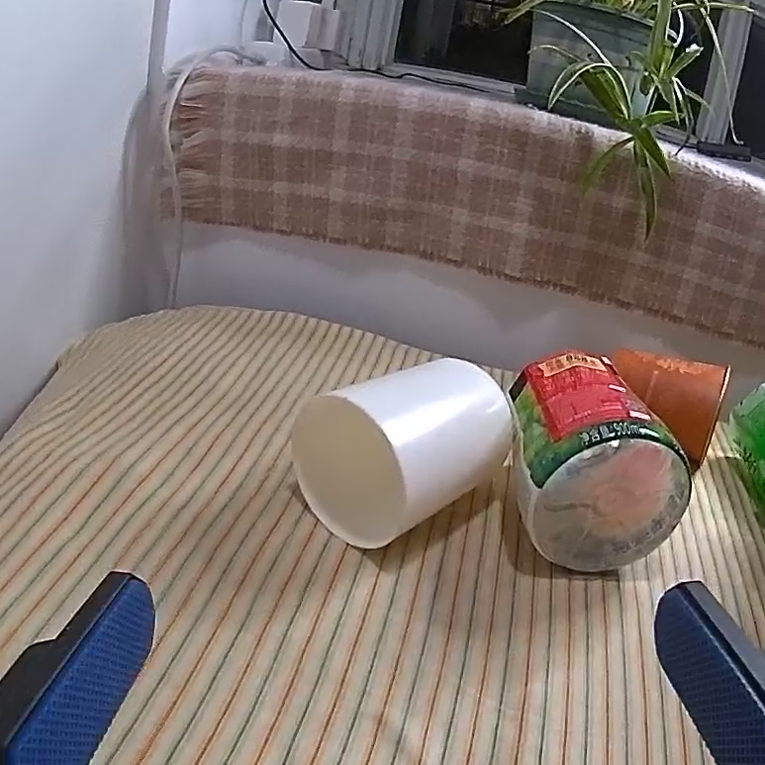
Input: Pulled directly away from the camera, would the white cup at (383, 451) lead the way ahead of the orange cup at (680, 389)?
A. no
B. yes
Output: A. no
Input: Which one, the orange cup at (680, 389) or the white cup at (383, 451), is not the leftmost of the two?
A. the white cup
B. the orange cup
Output: B. the orange cup
Input: Which would a lidar pulse from the camera bounce back from sooner: the orange cup at (680, 389) or the white cup at (383, 451)?
A. the white cup
B. the orange cup
Output: A. the white cup
Input: To keep the white cup at (383, 451) from colliding with the orange cup at (680, 389), which sideways direction in the image should it not be moved, right or left?
A. right
B. left
Output: A. right
